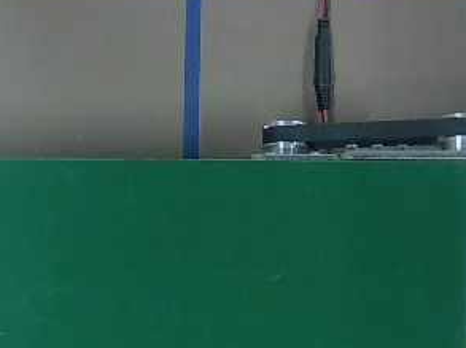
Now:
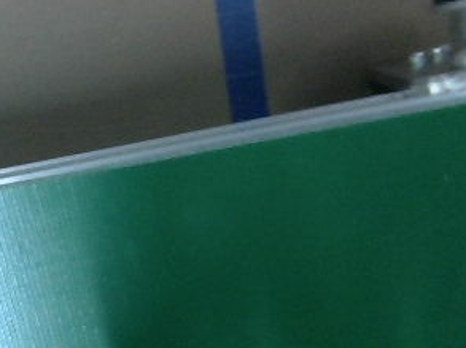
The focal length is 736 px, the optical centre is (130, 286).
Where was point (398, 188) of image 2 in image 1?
[244, 189]
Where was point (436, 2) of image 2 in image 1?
[263, 142]
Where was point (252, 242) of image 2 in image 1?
[194, 199]
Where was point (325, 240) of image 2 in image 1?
[218, 203]
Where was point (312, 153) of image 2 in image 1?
[218, 172]
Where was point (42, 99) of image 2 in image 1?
[105, 158]
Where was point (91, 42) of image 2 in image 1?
[131, 140]
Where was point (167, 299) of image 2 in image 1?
[161, 215]
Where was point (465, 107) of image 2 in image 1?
[267, 166]
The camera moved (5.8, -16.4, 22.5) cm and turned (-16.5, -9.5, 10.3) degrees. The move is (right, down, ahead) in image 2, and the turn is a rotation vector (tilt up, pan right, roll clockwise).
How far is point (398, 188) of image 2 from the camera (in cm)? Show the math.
Match in image 1: (244, 189)
Lens distortion: small
Without the rotation = (244, 189) rotated by (16.5, 9.5, -10.3) degrees = (347, -85)
Parallax in y = -85 - 188 = -273 px
Pixels from centre = -85 - 286 = -371 px
Depth = (focal length * move down - pixels from centre * move ahead) / parallax = (736 * (-16.4) - (-371) * 22.5) / (-273) = (-12070.4 - (-8347.5)) / (-273) = -3722.9 / (-273) = 13.6 cm
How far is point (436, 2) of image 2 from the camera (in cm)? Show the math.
Match in image 1: (263, 142)
Lens distortion: small
Without the rotation = (263, 142) rotated by (16.5, 9.5, -10.3) degrees = (364, -149)
Parallax in y = -149 - 2 = -151 px
Pixels from centre = -149 - 286 = -435 px
Depth = (focal length * move down - pixels from centre * move ahead) / parallax = (736 * (-16.4) - (-435) * 22.5) / (-151) = (-12070.4 - (-9787.5)) / (-151) = -2282.9 / (-151) = 15.1 cm
